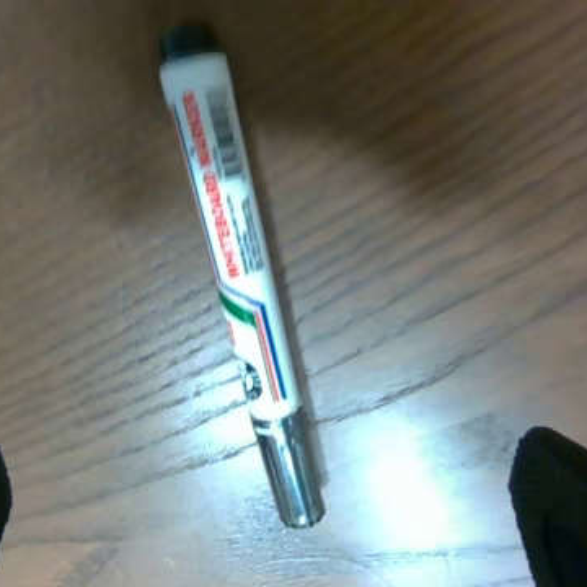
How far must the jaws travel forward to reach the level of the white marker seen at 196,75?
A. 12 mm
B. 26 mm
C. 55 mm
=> C
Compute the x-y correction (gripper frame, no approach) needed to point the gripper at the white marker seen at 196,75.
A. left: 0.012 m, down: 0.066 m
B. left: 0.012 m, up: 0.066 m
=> B
